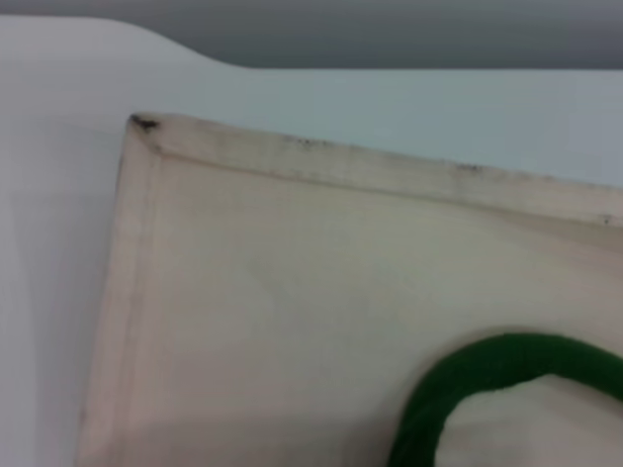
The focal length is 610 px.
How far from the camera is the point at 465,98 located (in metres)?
0.30

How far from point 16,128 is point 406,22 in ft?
0.71

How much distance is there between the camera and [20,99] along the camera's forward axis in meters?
0.26

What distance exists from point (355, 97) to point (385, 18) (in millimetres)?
92

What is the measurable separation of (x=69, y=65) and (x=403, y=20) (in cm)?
18.4

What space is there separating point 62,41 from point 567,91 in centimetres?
24.1

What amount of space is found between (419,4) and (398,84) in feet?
0.26

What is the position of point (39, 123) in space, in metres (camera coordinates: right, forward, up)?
(-0.115, 0.261, 0.046)

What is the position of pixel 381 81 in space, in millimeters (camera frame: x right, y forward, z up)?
(33, 289, 71)

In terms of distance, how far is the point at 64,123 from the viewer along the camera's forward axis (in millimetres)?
264

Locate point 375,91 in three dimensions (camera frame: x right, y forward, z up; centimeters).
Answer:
(3.0, 28.8, 6.6)

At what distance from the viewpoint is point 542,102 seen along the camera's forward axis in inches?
12.00

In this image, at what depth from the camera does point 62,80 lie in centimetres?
26.9

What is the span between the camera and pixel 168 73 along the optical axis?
0.27 meters

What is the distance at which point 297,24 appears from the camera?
0.35 metres

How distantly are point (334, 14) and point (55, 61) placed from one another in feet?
0.50

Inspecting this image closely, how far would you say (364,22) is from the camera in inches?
13.88

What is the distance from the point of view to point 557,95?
1.011 feet
